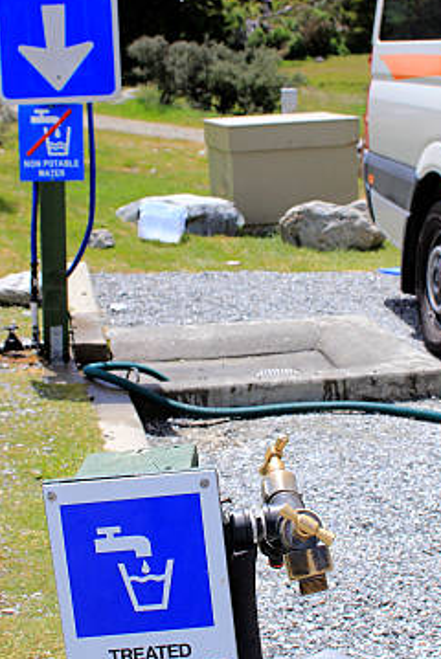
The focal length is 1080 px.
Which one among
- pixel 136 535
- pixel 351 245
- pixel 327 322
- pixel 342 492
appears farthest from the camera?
pixel 351 245

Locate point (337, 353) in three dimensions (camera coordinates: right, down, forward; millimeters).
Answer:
(689, 141, 6350)

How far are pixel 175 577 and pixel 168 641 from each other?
0.42 ft

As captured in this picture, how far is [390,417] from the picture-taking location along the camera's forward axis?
17.4 feet

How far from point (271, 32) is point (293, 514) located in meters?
46.3

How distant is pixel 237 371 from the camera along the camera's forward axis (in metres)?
6.14

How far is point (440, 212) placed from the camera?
6.54m

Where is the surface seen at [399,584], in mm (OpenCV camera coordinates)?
(607, 864, 3651)

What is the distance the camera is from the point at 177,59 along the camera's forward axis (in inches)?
973

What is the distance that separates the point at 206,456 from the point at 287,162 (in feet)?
25.8

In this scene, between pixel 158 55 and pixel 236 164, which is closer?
pixel 236 164

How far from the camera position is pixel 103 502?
1881 mm

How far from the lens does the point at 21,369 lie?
225 inches

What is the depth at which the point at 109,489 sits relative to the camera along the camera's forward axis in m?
1.87

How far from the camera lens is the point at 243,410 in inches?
211

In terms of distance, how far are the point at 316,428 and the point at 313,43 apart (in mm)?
42282

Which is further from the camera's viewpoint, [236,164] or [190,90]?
[190,90]

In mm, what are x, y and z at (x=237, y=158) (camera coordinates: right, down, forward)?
(196, -1919, 12073)

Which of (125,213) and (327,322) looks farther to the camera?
(125,213)

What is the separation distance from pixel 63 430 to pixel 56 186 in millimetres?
1560

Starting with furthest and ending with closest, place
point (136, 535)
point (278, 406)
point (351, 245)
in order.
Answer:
point (351, 245)
point (278, 406)
point (136, 535)

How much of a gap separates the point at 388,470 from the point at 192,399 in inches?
51.2

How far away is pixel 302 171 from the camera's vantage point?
12.4 metres
